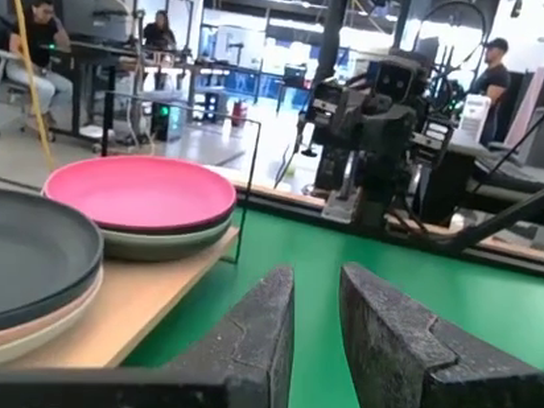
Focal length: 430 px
The depth of the light pink plate at (11, 330) is 238mm.
Seen from the camera, the pale plate at (161, 240) lies at a depth of 383mm.
Looking at the spot at pixel (204, 7) and the spot at pixel (156, 170), the one further back is the spot at pixel (204, 7).
